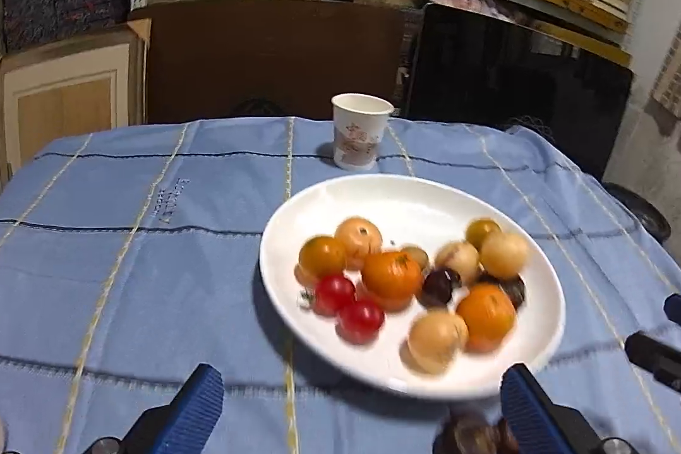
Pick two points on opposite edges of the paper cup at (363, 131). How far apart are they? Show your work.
Real size ~ 5.8 cm
Edges: (334, 131), (383, 131)
Size in the image = 383 - 334 = 49 px
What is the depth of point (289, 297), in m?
0.274
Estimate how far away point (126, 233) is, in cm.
32.8
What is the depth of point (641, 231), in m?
0.450
